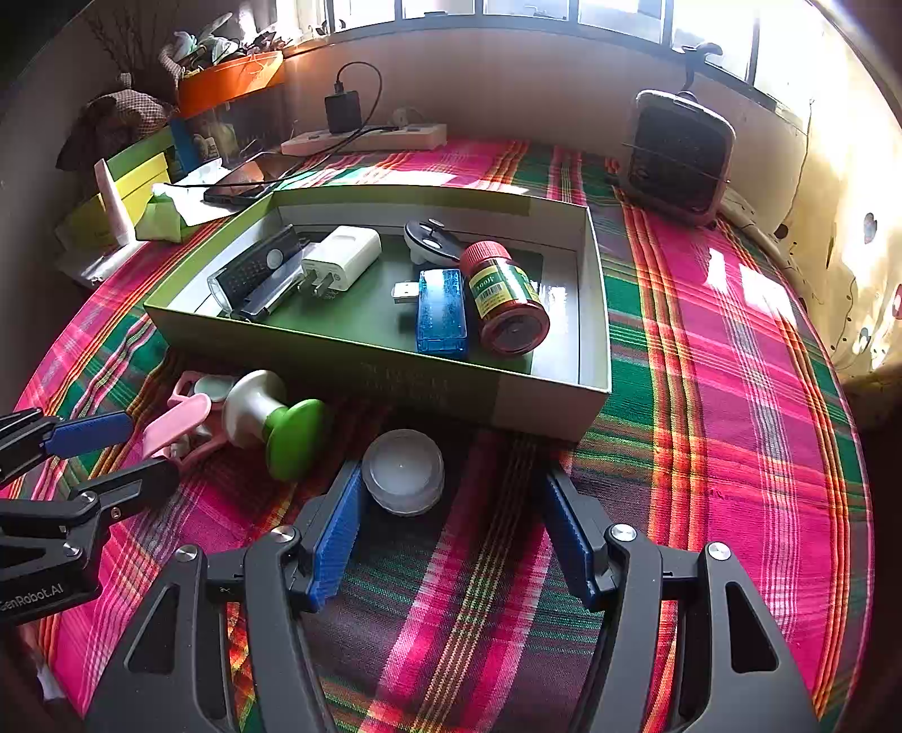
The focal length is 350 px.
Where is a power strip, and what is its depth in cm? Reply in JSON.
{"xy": [415, 136], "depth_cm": 37.8}
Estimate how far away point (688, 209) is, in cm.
26.2
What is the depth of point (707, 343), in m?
0.169
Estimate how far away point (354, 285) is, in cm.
19.4
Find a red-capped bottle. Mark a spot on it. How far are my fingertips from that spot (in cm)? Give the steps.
Where the fingertips would meet: at (451, 473), depth ≈ 12.9 cm
Red-capped bottle: at (514, 322), depth ≈ 13.9 cm
Forward = object depth - fingertip depth = 13.9 - 12.9 = 1.0 cm
Right of the fingertips ≈ 2.6 cm
Down from the fingertips ≈ -5.9 cm
Straight-line distance = √(forward² + right² + down²) = √(1.0² + 2.6² + (-5.9)²) = 6.5 cm
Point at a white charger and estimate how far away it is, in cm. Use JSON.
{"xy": [349, 250], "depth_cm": 18.3}
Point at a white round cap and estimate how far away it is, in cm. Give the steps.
Position in the image: (402, 464)
Edge pixels: (362, 472), (443, 472)
Size in pixels = 443 - 362 = 81 px
Actual size ≈ 2.7 cm
Depth = focal length × actual size / size in pixels = 350 × 2.7 / 81 = 11.7 cm
